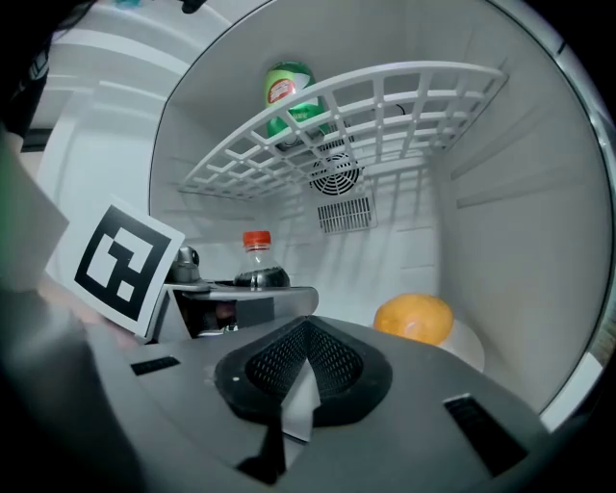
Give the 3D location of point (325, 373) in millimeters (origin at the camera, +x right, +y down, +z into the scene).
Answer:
(12, 84, 79)

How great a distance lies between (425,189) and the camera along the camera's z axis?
0.579 feet

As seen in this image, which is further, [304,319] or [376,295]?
[376,295]

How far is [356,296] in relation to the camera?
244 millimetres

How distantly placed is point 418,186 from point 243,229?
30.7cm

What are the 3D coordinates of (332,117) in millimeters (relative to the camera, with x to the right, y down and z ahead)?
(19, -103, 92)

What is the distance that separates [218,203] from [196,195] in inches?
1.49

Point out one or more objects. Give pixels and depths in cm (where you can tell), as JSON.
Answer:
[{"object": "green bottle", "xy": [289, 91]}, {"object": "white wire shelf", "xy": [404, 105]}, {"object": "orange", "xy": [414, 318], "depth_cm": 11.0}, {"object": "white plate", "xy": [473, 346]}]

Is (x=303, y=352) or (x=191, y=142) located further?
(x=191, y=142)

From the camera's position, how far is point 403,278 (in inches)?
8.16

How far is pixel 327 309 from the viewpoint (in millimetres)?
269

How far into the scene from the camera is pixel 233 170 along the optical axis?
0.787 ft

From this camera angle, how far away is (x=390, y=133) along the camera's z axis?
0.18m

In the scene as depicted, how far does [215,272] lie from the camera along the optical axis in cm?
20.2

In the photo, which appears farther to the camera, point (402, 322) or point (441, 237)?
point (441, 237)

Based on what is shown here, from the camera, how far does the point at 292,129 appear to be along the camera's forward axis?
10.2 centimetres

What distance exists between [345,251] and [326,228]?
5.1 cm

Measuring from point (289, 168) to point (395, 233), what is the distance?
0.600 feet
